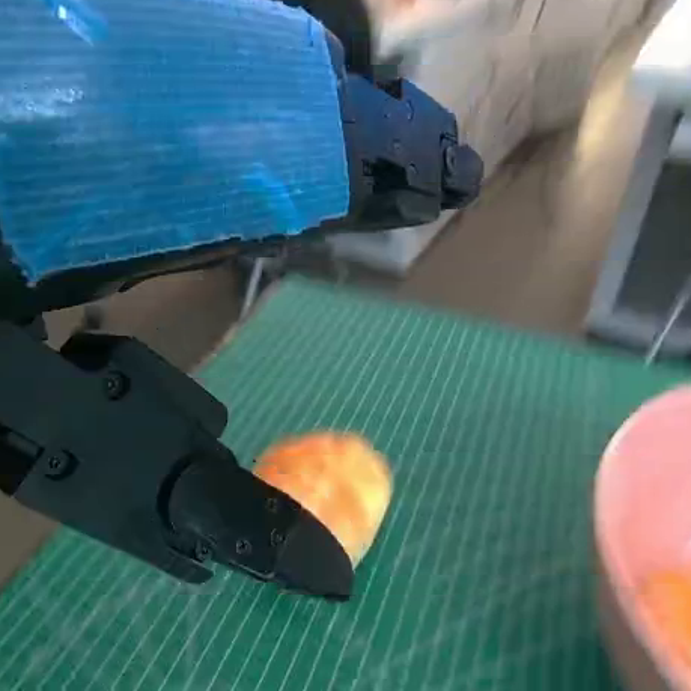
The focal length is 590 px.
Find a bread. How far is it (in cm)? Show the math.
Position in the image: (330, 471)
Edge pixels: (291, 439), (380, 522)
Apparent span = √((380 − 291)² + (522 − 439)²) = 122 px
Actual span ≈ 6.5 cm
Depth = focal length × actual span / apparent span = 590 × 6.5 / 122 = 31.4 cm
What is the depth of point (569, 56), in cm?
235.6
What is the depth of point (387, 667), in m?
0.27
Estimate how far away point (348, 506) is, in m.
0.28
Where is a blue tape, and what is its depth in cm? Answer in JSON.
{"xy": [157, 107], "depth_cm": 6.0}
